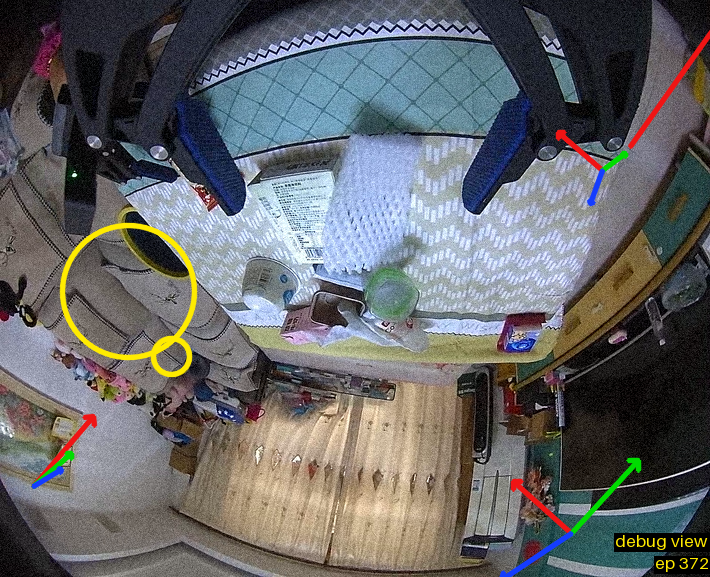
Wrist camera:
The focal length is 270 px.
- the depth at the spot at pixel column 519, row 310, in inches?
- Around 15.0 inches
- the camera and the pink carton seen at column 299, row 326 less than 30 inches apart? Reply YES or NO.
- YES
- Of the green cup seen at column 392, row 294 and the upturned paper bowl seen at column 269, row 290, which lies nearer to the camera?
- The green cup
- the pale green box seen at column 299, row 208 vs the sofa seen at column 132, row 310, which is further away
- The sofa
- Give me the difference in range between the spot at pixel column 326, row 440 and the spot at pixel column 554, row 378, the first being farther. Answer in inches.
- Around 46.9 inches
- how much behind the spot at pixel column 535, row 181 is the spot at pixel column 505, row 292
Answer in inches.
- Around 5.8 inches
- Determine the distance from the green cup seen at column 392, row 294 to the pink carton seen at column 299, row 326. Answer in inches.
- Around 8.5 inches
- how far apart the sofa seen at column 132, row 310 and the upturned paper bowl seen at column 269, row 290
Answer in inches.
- Around 69.2 inches
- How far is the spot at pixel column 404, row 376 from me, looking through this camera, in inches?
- Around 97.0 inches
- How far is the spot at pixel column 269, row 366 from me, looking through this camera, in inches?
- Around 104.7 inches
